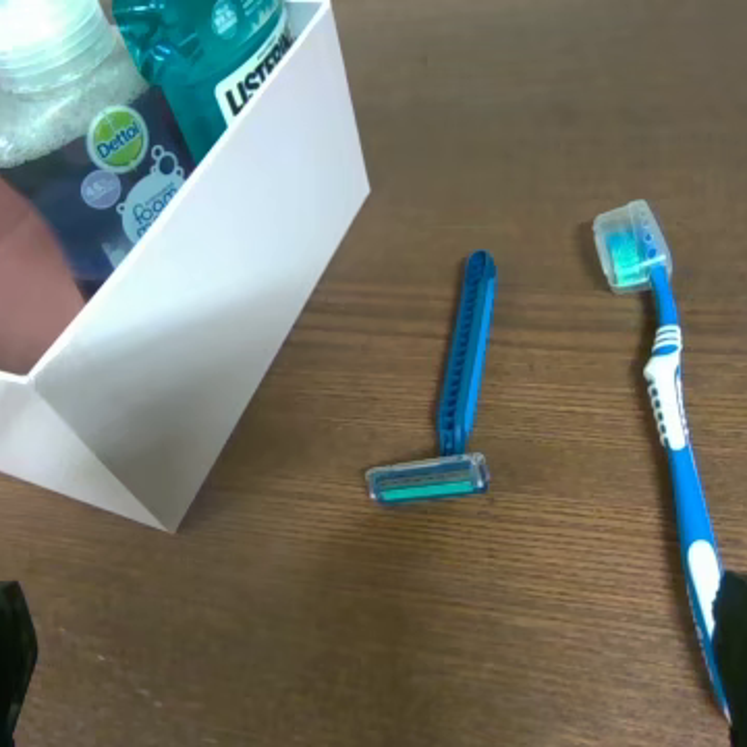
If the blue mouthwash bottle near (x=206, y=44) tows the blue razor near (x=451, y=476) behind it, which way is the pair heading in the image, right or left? left
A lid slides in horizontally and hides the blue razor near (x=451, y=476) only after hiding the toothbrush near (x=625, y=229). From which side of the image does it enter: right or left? right
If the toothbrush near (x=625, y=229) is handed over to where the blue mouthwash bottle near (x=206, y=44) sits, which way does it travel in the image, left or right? left
